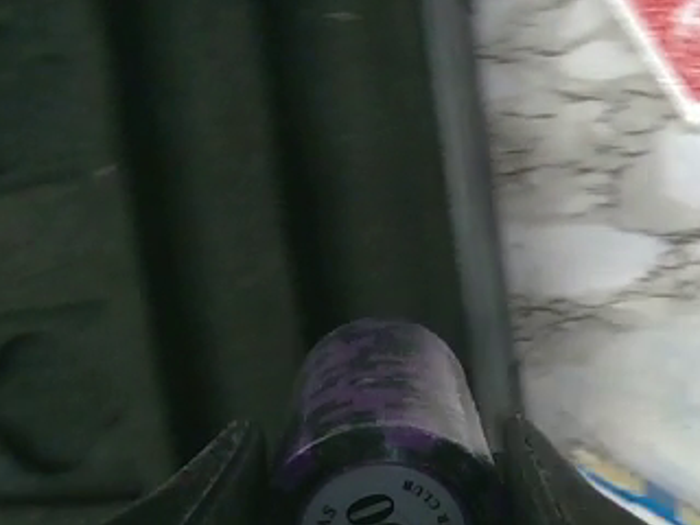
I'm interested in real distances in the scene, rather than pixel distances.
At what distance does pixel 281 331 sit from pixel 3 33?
15.0cm

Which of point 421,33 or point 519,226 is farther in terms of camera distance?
point 519,226

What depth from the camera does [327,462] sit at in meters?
0.128

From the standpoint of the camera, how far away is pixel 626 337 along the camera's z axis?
27.9 centimetres

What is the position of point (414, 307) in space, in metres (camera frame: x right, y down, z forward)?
(0.020, 0.014, 0.266)

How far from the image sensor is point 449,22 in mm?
245

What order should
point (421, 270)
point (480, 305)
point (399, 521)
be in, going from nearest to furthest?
1. point (399, 521)
2. point (480, 305)
3. point (421, 270)

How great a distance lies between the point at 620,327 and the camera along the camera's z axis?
0.280 metres

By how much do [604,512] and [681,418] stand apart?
0.200 metres

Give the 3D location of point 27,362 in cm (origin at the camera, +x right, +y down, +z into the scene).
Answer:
(-11.6, 3.6, 31.9)

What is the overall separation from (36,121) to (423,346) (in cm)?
19.8

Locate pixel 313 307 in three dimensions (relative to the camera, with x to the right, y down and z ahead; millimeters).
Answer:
(-11, 14, 266)

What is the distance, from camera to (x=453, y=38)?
247 mm

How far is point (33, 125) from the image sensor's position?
313mm

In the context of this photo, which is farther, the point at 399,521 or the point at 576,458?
the point at 576,458

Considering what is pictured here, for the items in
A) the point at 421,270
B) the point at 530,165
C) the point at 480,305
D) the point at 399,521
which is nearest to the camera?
the point at 399,521

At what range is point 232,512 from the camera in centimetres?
10.0

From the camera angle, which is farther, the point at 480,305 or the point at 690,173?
the point at 690,173

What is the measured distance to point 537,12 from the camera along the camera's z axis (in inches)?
11.08

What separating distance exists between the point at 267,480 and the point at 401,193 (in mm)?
164

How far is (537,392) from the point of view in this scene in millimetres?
291

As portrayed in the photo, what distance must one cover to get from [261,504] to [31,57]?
252 millimetres

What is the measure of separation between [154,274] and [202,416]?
5.0 centimetres
